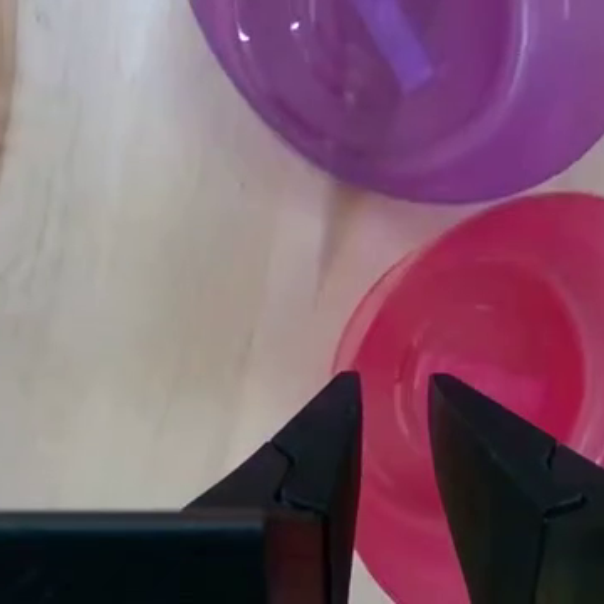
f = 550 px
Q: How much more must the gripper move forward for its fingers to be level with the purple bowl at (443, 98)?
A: 0.088 m
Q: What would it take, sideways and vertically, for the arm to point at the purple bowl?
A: right by 0.021 m / up by 0.059 m
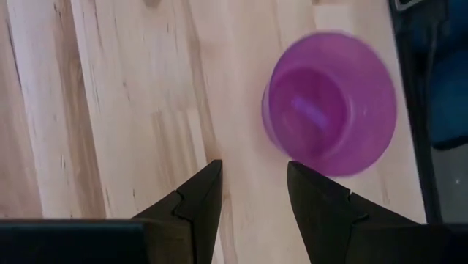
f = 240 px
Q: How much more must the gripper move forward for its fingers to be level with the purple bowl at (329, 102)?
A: 0.144 m
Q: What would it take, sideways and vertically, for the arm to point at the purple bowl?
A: right by 0.086 m / up by 0.003 m
